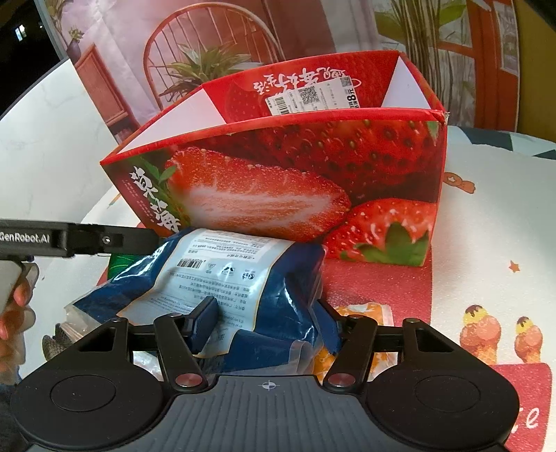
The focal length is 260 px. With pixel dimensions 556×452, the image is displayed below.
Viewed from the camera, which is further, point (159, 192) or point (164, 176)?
point (159, 192)

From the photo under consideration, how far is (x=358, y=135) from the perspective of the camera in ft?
0.402

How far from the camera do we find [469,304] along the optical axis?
0.478ft

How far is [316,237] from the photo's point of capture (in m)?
0.199

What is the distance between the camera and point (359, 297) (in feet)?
0.612

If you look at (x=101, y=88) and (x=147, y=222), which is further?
(x=101, y=88)

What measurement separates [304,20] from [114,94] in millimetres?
643

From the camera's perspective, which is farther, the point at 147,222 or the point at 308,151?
the point at 147,222

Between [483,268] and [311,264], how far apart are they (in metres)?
0.151

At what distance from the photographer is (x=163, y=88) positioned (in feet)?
1.918

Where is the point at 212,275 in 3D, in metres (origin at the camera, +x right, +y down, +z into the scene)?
(-0.032, 0.019, 0.146)

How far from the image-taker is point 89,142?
0.892 meters

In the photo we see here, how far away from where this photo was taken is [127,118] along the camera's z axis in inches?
28.14

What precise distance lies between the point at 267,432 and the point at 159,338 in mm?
49

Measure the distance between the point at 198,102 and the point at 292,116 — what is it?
11.10 inches

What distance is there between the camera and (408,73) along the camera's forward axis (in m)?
0.176

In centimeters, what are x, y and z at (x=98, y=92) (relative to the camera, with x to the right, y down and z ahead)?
(-59.5, -52.4, 65.0)

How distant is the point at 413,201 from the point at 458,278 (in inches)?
3.30

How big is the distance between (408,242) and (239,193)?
0.421 ft

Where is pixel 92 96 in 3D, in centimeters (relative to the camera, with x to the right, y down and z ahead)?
(-63.9, -53.2, 67.2)

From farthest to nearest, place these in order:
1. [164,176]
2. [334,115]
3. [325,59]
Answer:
1. [325,59]
2. [164,176]
3. [334,115]

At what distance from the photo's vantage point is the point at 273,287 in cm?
13.0

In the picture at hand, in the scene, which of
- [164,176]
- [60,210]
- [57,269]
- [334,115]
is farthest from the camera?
[60,210]
